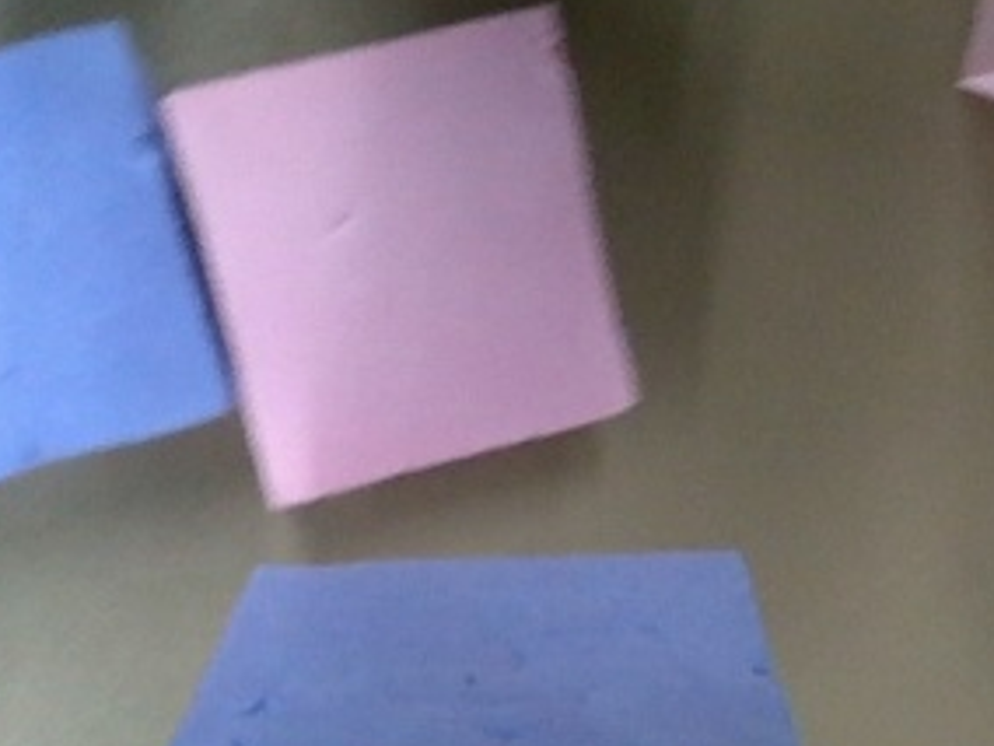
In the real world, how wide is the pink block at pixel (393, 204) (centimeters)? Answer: 6
